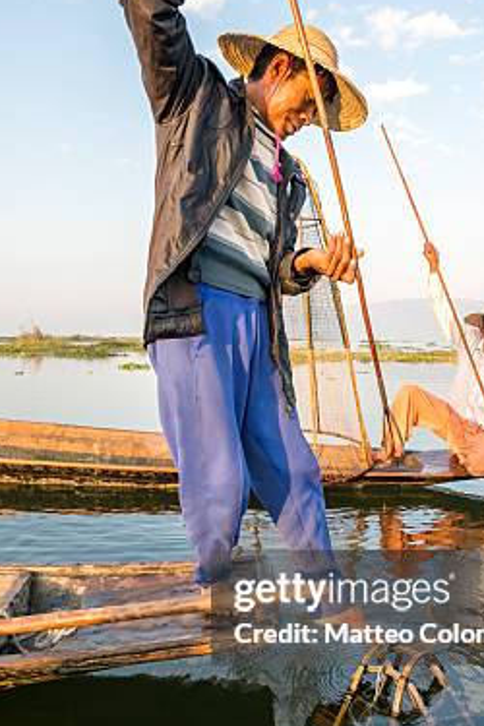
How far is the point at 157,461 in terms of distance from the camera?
7.35m

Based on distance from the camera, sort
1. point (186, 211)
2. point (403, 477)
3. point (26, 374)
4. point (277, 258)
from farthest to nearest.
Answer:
point (26, 374) > point (403, 477) > point (277, 258) > point (186, 211)

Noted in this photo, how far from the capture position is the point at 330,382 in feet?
23.7

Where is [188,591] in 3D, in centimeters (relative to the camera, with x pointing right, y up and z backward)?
(-24, -102, -308)

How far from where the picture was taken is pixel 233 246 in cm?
237

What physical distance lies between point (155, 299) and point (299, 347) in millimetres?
4926

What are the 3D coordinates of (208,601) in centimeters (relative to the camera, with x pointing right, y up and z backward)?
(-12, -88, -256)

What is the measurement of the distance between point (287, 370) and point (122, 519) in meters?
4.25

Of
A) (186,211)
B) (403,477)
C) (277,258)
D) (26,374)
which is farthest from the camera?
(26,374)

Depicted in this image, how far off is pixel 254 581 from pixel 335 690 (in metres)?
0.77

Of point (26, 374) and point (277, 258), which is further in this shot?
point (26, 374)

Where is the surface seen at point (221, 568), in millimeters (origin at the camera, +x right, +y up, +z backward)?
(-69, -708, -2382)

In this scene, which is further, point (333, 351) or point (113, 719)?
point (333, 351)

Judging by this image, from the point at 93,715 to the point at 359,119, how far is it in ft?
8.81

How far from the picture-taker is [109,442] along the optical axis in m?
7.47

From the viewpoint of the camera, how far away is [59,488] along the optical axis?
7530 millimetres

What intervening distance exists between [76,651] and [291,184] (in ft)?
6.19

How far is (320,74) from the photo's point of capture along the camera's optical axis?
2.63 meters

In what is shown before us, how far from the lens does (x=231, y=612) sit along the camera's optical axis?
2684mm

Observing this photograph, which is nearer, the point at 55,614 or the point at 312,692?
the point at 55,614

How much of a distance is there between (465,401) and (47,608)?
15.8ft

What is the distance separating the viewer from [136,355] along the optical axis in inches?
1361

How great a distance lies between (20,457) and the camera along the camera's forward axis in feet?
24.2
